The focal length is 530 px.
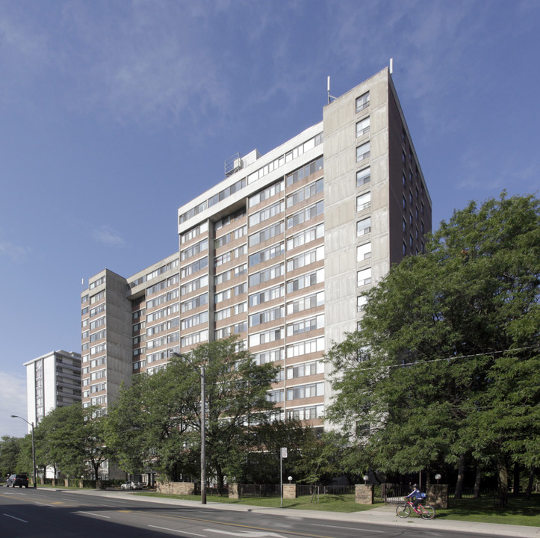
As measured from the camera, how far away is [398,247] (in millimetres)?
51500

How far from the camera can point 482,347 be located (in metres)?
27.7

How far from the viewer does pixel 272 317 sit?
6100 centimetres

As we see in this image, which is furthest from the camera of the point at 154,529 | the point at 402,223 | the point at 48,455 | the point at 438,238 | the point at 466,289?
the point at 48,455

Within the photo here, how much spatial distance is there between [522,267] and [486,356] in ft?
15.9

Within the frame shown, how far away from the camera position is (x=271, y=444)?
4309 centimetres

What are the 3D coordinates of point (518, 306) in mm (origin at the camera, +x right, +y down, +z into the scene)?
(12090, 1833, 25531)

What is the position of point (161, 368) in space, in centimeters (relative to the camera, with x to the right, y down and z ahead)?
(-1018, 937, 4938)

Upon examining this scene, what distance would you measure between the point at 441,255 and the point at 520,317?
6189 mm

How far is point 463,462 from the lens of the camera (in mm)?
34188

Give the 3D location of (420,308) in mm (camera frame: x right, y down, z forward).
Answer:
(7985, 2075, 27797)

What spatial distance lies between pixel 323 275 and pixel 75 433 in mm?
37592

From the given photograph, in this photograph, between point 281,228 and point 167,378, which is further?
point 281,228

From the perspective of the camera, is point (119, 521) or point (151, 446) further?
point (151, 446)

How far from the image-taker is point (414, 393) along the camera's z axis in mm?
27594

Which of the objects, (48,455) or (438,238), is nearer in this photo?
(438,238)

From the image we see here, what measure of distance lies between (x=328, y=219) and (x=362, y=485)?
30.1 metres

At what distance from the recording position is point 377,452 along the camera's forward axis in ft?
96.5

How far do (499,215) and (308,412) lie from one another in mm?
32316

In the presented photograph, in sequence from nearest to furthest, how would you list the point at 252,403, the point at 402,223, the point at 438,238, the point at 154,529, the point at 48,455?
1. the point at 154,529
2. the point at 438,238
3. the point at 252,403
4. the point at 402,223
5. the point at 48,455

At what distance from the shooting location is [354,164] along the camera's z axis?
2117 inches

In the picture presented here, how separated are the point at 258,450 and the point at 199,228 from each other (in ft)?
126

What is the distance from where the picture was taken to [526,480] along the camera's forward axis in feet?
181
